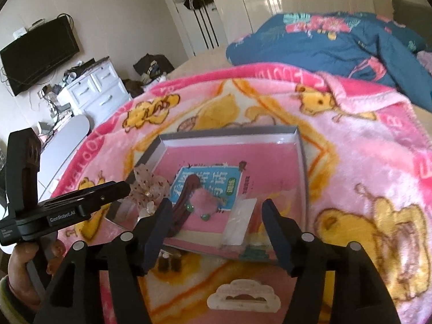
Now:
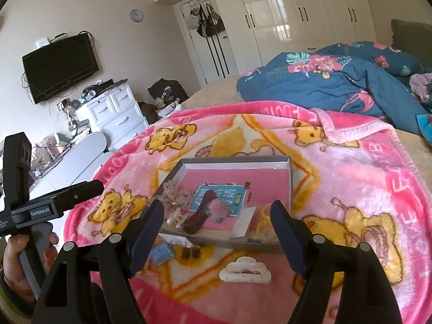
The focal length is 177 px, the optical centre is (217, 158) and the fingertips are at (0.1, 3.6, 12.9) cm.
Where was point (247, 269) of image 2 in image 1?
[247, 295]
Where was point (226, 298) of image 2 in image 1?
out of view
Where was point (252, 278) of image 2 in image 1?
[253, 308]
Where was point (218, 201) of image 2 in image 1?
[203, 190]
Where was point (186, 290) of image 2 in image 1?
[167, 314]
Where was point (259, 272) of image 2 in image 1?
[264, 299]
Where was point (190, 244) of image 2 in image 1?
[168, 253]
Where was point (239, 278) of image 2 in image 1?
[235, 307]
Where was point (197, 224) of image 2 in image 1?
[176, 223]
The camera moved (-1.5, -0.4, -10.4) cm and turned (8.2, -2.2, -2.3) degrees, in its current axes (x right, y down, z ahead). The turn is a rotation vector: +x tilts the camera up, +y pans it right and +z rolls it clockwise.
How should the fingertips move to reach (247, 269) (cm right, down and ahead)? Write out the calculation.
In image 1: (247, 295)
Lens distortion: too large to triangulate
Estimated depth ≈ 22.1 cm
Right of the camera ≈ 4.6 cm
Down from the camera ≈ 16.6 cm
Offset = (right, down, depth) - fingertips = (4.6, 16.6, 22.1) - (0.1, 3.6, 12.9) = (4.5, 13.0, 9.2) cm
If I closed now, would that point be between the fingertips? no
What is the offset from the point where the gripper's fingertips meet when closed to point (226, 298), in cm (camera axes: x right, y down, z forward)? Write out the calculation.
In image 1: out of view, so can't triangulate
Estimated depth ≈ 20.3 cm
Right of the camera ≈ 1.3 cm
Down from the camera ≈ 21.3 cm
Offset = (right, down, depth) - fingertips = (1.3, 21.3, 20.3) - (0.1, 3.6, 12.9) = (1.2, 17.7, 7.4) cm
If I closed now, would that point be between the fingertips? no
